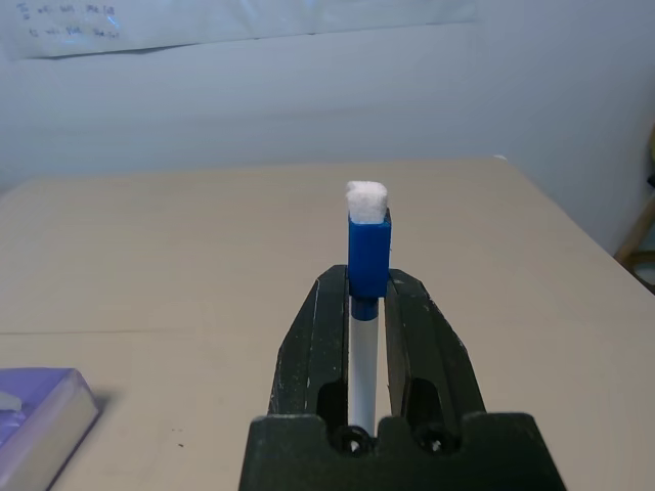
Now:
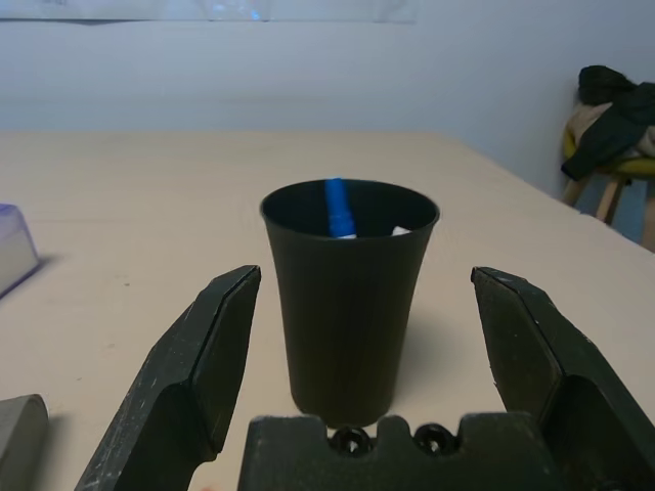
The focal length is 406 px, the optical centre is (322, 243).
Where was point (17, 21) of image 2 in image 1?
[76, 57]
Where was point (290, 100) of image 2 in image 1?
[341, 114]
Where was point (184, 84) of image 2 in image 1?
[233, 104]
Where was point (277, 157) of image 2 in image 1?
[328, 210]
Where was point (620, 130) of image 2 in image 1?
out of view
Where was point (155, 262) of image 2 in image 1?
[205, 408]
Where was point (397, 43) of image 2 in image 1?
[457, 45]
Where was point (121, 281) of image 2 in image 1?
[173, 442]
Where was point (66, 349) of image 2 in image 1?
out of view
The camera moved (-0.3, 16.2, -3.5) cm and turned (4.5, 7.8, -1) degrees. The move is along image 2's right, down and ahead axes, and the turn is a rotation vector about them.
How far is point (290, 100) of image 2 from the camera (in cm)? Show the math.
Match in image 1: (341, 114)
Lens distortion: small
Corrected for the turn = (341, 114) rotated by (-4.5, -7.8, 1) degrees = (288, 148)
Shift in y = 148 − 100 = 48 px
Pixels from centre = 148 − 243 = -95 px
Depth = (focal length × move down − pixels from centre × move ahead) ÷ shift = (406 × 16.2 − (-95) × (-3.5)) ÷ 48 = (6577.2 − 332.5) ÷ 48 = 6244.7 ÷ 48 = 130.1 cm
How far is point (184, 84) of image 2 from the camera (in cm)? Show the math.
Match in image 1: (233, 104)
Lens distortion: small
Corrected for the turn = (233, 104) rotated by (-4.5, -7.8, 1) degrees = (178, 132)
Shift in y = 132 − 84 = 48 px
Pixels from centre = 132 − 243 = -111 px
Depth = (focal length × move down − pixels from centre × move ahead) ÷ shift = (406 × 16.2 − (-111) × (-3.5)) ÷ 48 = (6577.2 − 388.5) ÷ 48 = 6188.7 ÷ 48 = 128.9 cm
